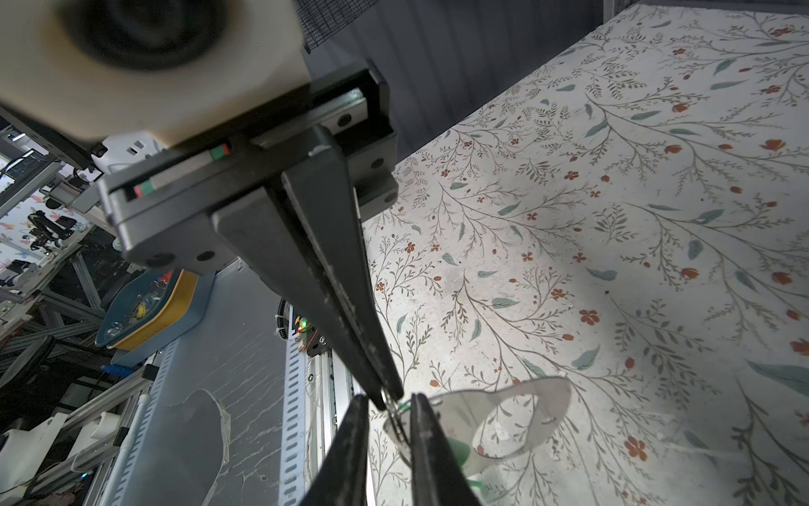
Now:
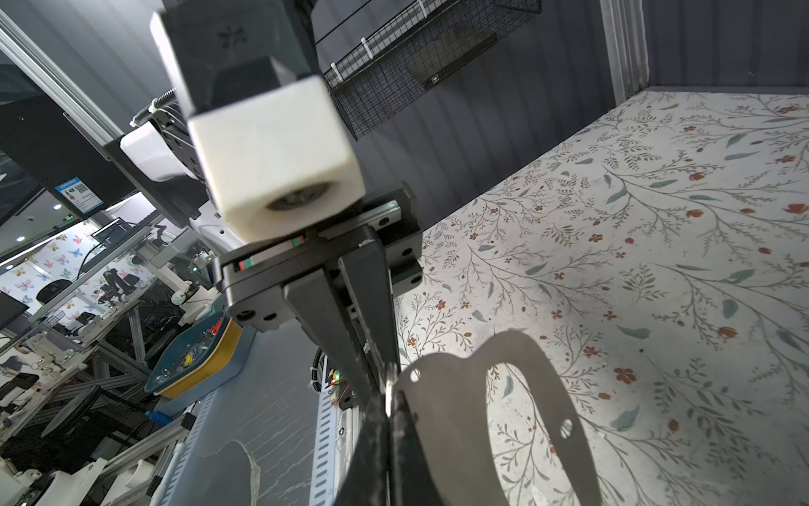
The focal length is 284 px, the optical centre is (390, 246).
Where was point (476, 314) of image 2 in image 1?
[446, 257]
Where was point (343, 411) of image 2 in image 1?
[311, 358]
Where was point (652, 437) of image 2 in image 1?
[609, 374]
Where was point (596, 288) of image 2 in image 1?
[568, 229]
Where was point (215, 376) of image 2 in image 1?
[174, 326]
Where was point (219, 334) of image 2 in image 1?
[172, 282]
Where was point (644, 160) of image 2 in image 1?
[629, 87]
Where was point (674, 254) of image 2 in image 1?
[648, 193]
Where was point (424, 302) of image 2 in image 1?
[392, 245]
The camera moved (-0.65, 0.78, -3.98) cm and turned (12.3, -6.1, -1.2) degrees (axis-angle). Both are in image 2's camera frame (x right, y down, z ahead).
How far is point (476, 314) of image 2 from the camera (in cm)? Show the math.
In image 1: (446, 257)
Lens distortion: small
Corrected for the turn = (446, 257) rotated by (-12.3, 6.1, 1.2) degrees = (480, 322)
Parallax in y = 322 - 314 = 8 px, too small to triangulate
Depth by eye ~ 43.6 cm
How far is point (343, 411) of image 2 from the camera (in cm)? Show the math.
In image 1: (311, 358)
Lens distortion: small, but non-square pixels can throw off triangulation
Depth by eye ~ 44.0 cm
